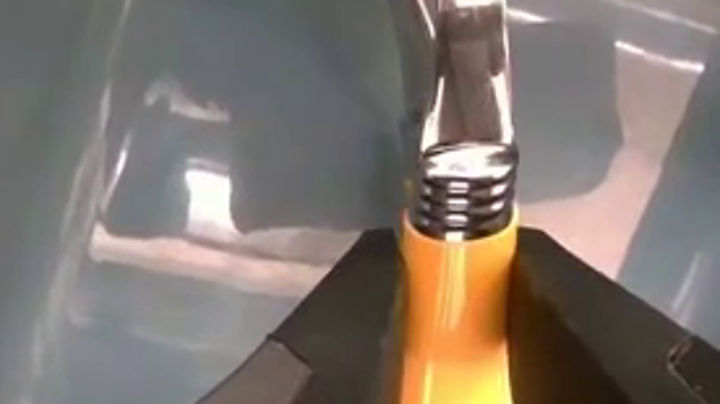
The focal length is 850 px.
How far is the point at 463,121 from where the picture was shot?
3.62 inches

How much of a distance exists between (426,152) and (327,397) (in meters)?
0.04

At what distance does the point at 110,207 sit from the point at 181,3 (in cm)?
3.6

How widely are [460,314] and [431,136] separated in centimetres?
2.0

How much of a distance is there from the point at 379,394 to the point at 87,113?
86 mm

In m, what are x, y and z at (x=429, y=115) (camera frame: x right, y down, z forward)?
(0.008, -0.010, 0.093)

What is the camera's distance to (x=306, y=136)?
0.14 m

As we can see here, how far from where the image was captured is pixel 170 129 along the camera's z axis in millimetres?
139

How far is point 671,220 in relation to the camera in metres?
0.15

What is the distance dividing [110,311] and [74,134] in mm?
32

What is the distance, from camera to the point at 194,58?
0.447 ft

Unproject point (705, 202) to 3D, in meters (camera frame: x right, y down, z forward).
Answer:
(0.060, 0.000, 0.146)

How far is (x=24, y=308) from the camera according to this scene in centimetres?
14.4

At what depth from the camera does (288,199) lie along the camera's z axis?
14.3 centimetres

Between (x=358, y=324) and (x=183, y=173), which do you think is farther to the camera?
(x=183, y=173)

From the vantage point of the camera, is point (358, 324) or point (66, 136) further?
point (66, 136)

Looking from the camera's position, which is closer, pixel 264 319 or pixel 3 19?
pixel 3 19

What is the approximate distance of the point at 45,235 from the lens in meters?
0.14

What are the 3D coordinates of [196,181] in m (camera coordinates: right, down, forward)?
(-0.027, -0.004, 0.142)

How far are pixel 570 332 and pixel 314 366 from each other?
0.02m

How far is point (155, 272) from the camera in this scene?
146mm
